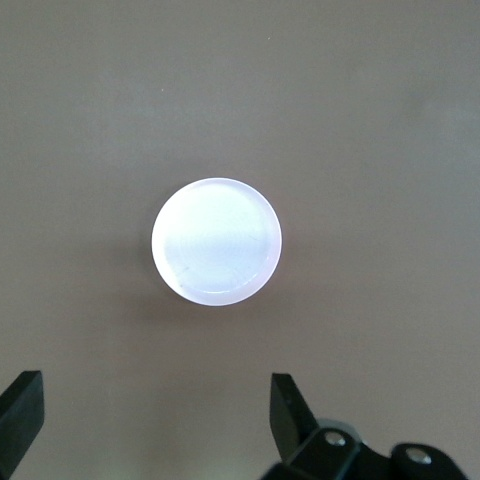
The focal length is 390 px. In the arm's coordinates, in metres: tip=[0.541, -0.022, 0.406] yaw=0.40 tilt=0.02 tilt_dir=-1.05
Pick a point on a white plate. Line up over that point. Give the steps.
White plate: at (216, 230)
Spot straight below the gripper: (175, 243)
Offset right in the picture ≈ 0.059 m
Offset up in the picture ≈ 0.019 m
Picture right, in the arm's axes = (cos(yaw), sin(yaw)) = (cos(0.40), sin(0.40)) = (0.921, 0.389)
Picture up, in the arm's axes = (-sin(yaw), cos(yaw)) = (-0.389, 0.921)
Move = offset right · picture right + offset up · picture up = 0.059 · (0.921, 0.389) + 0.019 · (-0.389, 0.921) = (0.047, 0.040) m
Goal = tip + move = (0.541, -0.022) + (0.047, 0.040) = (0.588, 0.018) m
Length of the move = √(0.047² + 0.040²) = 0.062 m
Lined up to begin with (within 0.02 m)? 0.062 ≥ 0.02, so no
